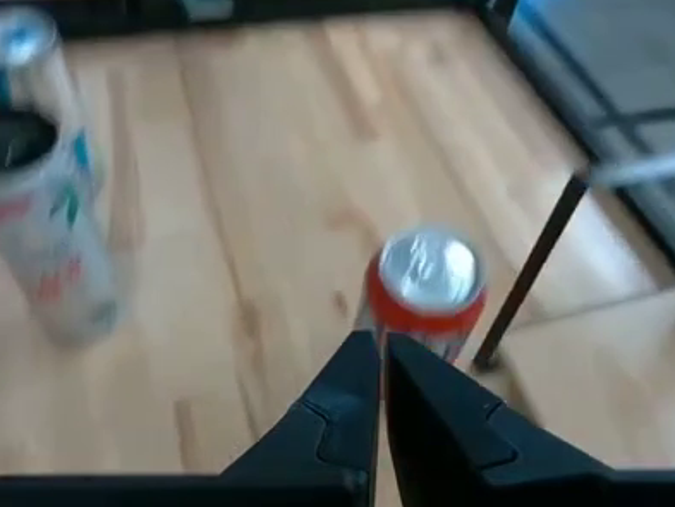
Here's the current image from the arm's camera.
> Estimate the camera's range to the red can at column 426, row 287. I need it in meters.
0.278 meters
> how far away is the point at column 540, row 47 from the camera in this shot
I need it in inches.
87.0 inches
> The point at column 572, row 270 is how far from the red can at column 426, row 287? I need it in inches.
8.9 inches
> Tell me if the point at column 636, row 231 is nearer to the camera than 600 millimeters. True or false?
true
